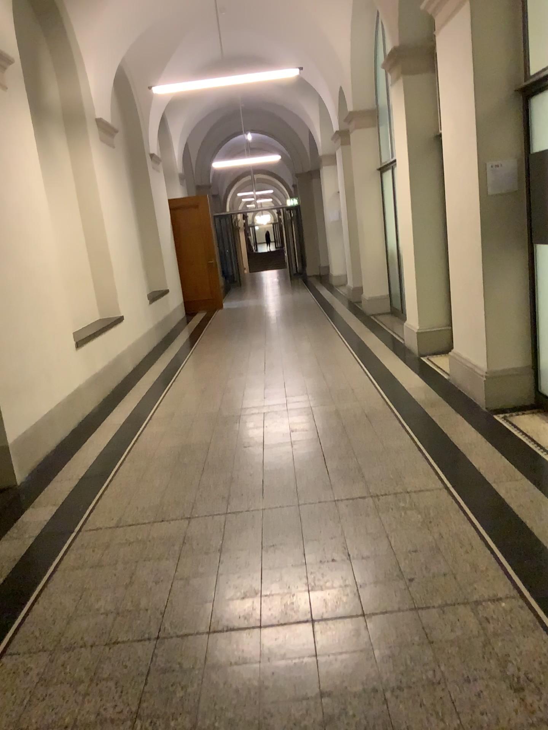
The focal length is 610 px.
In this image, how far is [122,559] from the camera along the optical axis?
296 centimetres

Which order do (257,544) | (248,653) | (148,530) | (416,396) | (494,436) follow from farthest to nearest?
1. (416,396)
2. (494,436)
3. (148,530)
4. (257,544)
5. (248,653)

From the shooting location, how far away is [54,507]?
3652mm

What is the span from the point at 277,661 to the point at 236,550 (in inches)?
32.3

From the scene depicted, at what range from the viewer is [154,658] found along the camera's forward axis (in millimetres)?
2227

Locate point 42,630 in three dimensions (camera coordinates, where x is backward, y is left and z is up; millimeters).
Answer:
(-2473, 944, -1088)

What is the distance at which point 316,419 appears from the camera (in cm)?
476

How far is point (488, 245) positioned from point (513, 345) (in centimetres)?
76

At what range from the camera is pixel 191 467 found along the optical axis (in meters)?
4.08

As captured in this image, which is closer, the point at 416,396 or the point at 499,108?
the point at 499,108

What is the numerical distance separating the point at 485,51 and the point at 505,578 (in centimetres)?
334

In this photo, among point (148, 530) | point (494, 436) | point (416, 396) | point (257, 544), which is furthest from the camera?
point (416, 396)

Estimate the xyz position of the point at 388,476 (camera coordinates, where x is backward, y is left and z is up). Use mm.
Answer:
(-3562, -662, -664)

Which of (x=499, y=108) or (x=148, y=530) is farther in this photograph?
(x=499, y=108)

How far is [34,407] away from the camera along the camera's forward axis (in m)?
4.52

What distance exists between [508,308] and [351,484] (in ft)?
6.15

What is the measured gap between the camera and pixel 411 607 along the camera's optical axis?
2338 millimetres

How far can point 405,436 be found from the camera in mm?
4160

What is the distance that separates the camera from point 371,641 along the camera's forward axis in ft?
7.15

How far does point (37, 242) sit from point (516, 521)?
157 inches

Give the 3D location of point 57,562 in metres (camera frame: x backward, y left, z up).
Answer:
(-2.99, 1.07, -0.98)

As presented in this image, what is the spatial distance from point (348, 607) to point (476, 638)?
1.61 feet

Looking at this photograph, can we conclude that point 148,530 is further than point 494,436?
No
